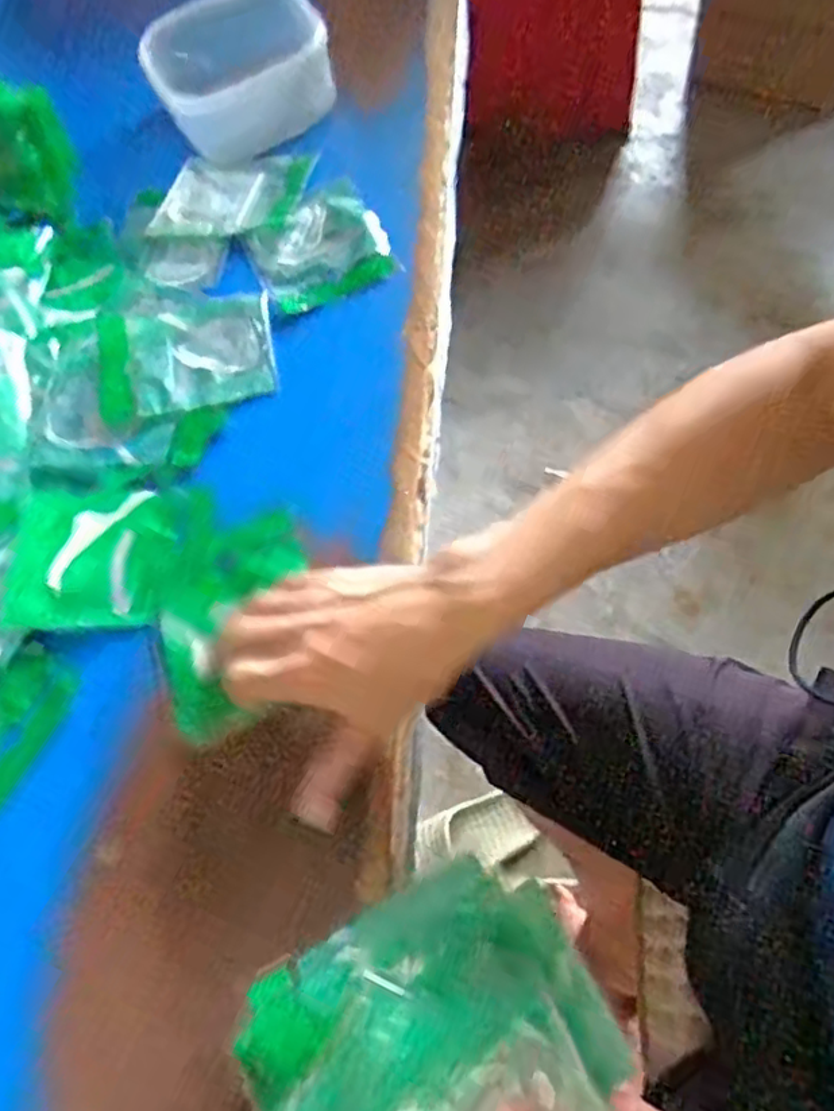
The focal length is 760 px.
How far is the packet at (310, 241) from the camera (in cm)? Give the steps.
Edge pixels: (258, 278), (380, 221)
True size ~ 11.4 cm
Size in the image = sqrt((380 - 258)**2 + (278 - 221)**2) = 135 px
Depth = focal length * true size / size in the image = 760 * 11.4 / 135 = 64.2 cm
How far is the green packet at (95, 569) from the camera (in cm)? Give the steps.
Edge pixels: (8, 567), (171, 567)
True size ~ 11.0 cm
Size in the image = 171 - 8 = 163 px
Depth = focal length * true size / size in the image = 760 * 11.0 / 163 = 51.3 cm
